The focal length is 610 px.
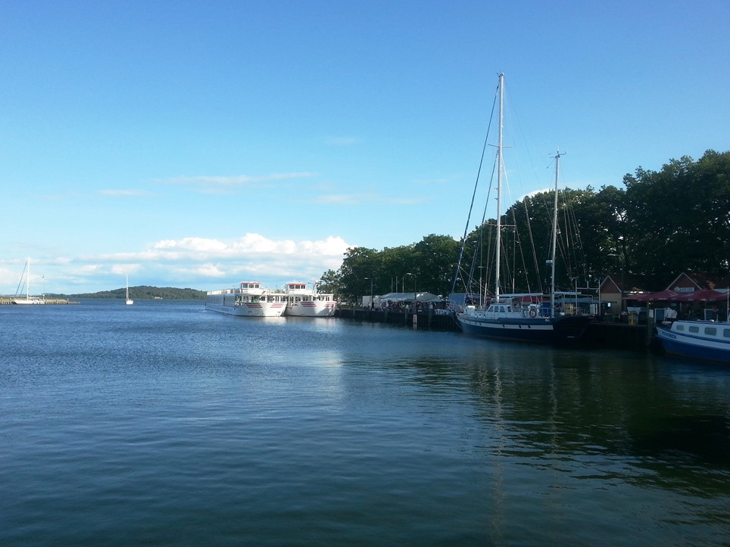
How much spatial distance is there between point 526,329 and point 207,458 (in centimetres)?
4390

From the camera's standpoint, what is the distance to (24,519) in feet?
36.5

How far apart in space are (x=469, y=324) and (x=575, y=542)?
183 ft

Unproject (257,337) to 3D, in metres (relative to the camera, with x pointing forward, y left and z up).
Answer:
(61.22, 10.76, -6.48)

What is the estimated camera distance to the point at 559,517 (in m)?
11.5

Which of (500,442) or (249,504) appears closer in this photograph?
(249,504)

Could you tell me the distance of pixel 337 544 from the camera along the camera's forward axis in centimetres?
1018

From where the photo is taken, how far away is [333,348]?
49.0 metres

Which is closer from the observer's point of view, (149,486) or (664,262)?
(149,486)

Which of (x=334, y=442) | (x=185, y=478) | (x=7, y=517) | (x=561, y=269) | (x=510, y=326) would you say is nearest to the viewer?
(x=7, y=517)

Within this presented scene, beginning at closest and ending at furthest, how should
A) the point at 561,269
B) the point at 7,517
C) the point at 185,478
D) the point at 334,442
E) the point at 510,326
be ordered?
the point at 7,517 → the point at 185,478 → the point at 334,442 → the point at 510,326 → the point at 561,269

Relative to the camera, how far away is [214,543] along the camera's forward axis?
10.1 m

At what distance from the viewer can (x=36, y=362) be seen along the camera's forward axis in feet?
117

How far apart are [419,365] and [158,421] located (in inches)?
781

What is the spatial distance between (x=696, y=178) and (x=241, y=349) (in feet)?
143

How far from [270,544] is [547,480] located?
22.1 feet

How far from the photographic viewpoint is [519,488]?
43.1 ft

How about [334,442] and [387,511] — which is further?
[334,442]

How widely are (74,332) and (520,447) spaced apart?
61985 millimetres

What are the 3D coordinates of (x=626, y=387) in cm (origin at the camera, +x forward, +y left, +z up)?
(2816, -1208, -528)

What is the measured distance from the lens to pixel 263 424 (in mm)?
19189

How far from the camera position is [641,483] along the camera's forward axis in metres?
13.6

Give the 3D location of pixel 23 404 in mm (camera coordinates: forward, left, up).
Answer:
(22303, 12485, -4799)
